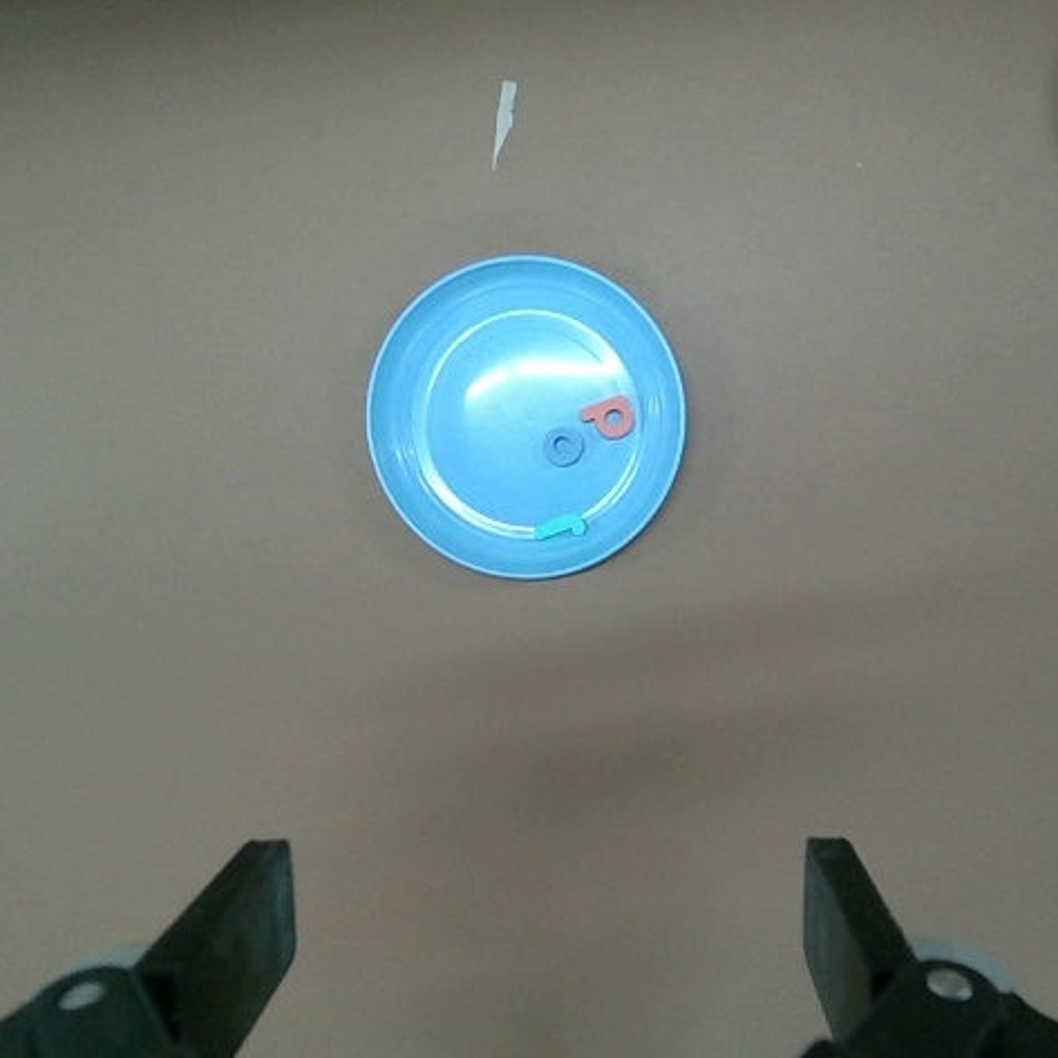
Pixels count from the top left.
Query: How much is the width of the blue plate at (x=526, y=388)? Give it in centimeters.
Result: About 19.6 centimeters
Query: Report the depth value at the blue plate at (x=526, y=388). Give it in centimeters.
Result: About 55.0 centimeters
